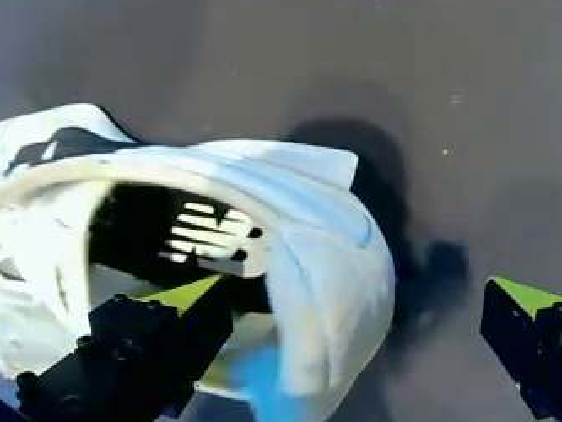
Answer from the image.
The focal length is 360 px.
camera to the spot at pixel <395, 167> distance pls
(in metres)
0.166 metres
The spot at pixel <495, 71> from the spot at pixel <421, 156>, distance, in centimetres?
6.2 centimetres
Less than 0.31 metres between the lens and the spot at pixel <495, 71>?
yes
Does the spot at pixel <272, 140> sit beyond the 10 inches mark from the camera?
no
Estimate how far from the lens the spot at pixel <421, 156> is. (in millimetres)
162 millimetres
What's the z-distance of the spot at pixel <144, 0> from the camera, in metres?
0.176 metres
